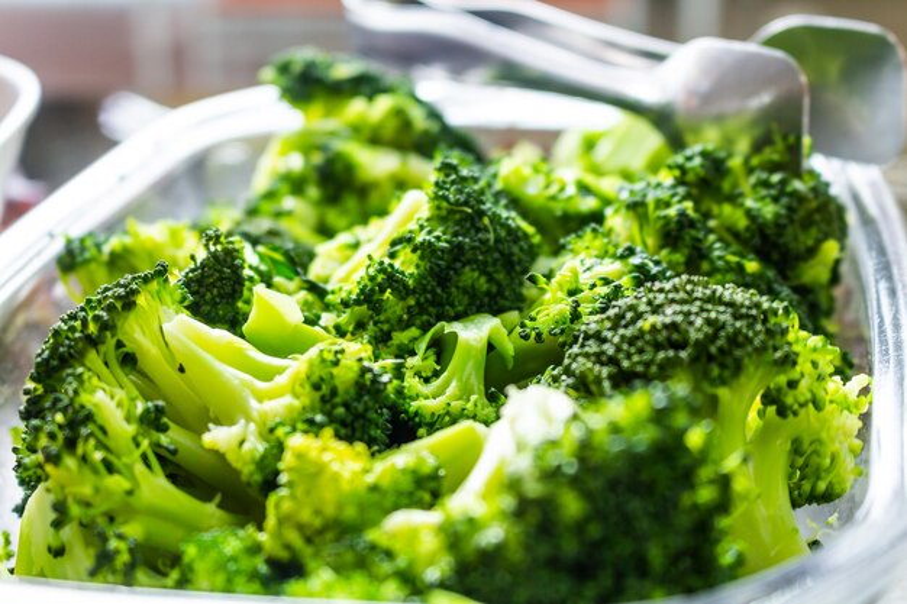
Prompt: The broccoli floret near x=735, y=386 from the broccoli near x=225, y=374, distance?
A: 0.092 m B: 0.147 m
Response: A: 0.092 m

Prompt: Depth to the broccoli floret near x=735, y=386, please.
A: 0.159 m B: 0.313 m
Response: B: 0.313 m

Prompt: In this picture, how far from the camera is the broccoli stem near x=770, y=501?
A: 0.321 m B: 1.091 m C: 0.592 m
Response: A: 0.321 m

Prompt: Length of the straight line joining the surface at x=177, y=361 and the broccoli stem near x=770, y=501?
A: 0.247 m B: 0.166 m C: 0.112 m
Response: C: 0.112 m

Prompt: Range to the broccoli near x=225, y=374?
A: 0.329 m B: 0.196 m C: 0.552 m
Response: A: 0.329 m

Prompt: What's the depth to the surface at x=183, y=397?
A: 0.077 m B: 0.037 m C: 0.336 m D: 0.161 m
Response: C: 0.336 m

